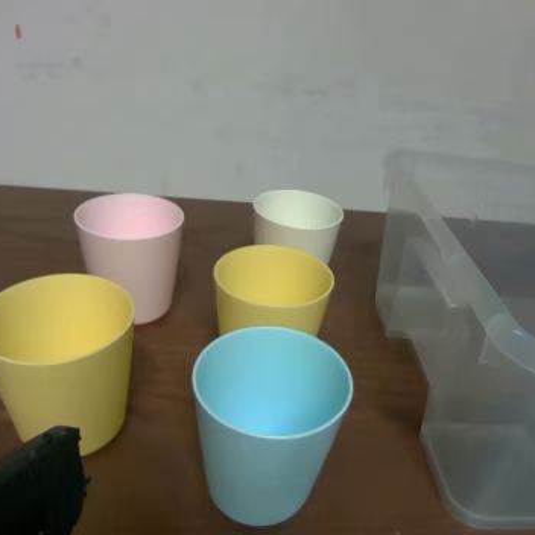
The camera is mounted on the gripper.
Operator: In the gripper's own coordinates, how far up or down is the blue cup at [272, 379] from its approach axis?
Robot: down: 10.2 cm
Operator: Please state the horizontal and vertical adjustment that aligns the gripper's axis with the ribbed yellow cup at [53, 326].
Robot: left: 15.0 cm, down: 8.3 cm
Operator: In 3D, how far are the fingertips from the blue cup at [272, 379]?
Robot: 18.4 cm
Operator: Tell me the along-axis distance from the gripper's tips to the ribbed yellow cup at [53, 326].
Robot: 17.6 cm
